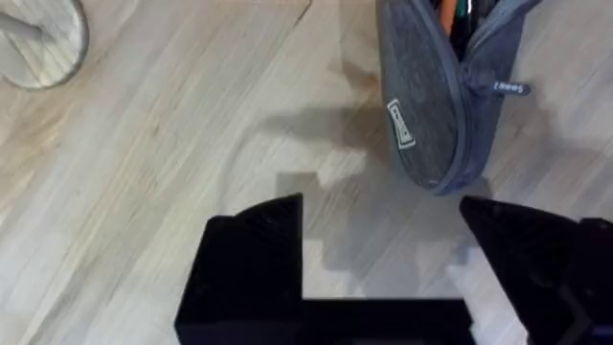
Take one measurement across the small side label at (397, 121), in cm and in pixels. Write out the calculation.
Real size ~ 3.9 cm
Edges: (390, 100), (407, 147)
Size in pixels = sqrt((407 - 390)**2 + (147 - 100)**2) = 50 px
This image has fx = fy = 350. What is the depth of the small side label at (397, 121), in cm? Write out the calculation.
Depth = focal length * real size / size in pixels = 350 * 3.9 / 50 = 27.3 cm
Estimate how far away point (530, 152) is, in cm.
29.6
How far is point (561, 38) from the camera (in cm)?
28.9
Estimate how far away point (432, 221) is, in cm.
30.7
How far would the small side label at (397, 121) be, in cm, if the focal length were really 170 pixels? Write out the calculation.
Depth = focal length * real size / size in pixels = 170 * 3.9 / 50 = 13.3 cm
